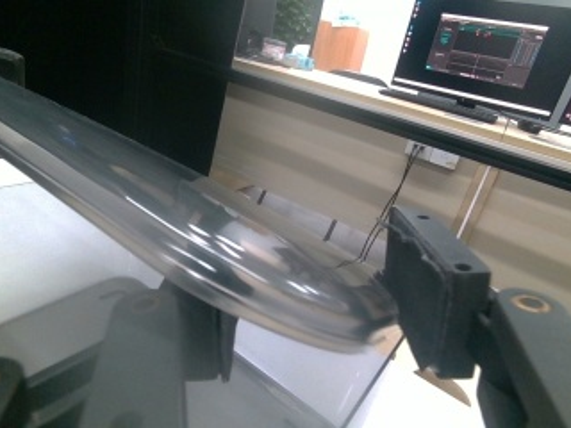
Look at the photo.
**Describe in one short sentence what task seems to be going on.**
A gripper seems to be handling a clear, shiny object with a rounded end.

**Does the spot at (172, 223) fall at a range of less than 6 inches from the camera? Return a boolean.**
True

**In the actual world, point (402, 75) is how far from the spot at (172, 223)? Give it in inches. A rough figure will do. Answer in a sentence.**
Point (402, 75) and the spot at (172, 223) sit about 68 inches from each other.

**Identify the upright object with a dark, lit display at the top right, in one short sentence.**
It is a computer monitor.

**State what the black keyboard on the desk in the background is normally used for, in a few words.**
Typing on a computer.

